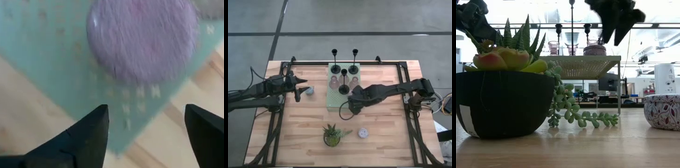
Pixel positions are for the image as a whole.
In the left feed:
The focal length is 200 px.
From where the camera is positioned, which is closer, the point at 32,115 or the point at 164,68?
the point at 164,68

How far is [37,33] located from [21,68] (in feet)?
0.09

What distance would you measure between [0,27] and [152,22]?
0.347 feet

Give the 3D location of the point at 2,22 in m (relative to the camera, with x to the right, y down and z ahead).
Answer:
(-0.075, -0.043, 0.142)

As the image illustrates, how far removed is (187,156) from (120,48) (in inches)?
9.59

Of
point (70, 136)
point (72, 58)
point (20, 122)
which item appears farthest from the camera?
point (20, 122)

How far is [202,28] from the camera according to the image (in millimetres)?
142

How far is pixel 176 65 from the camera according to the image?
0.337ft

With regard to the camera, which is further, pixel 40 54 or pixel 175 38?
pixel 40 54

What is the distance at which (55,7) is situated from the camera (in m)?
0.14

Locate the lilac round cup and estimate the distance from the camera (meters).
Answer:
[143,28], 0.102 meters

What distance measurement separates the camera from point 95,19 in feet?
0.33

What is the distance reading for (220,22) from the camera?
14.2 centimetres

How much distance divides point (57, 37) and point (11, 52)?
0.107 feet

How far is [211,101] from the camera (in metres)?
0.28

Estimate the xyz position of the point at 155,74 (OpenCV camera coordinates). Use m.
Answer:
(0.023, -0.005, 0.103)

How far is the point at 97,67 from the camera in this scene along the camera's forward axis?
0.467ft

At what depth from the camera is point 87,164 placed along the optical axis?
0.07 metres
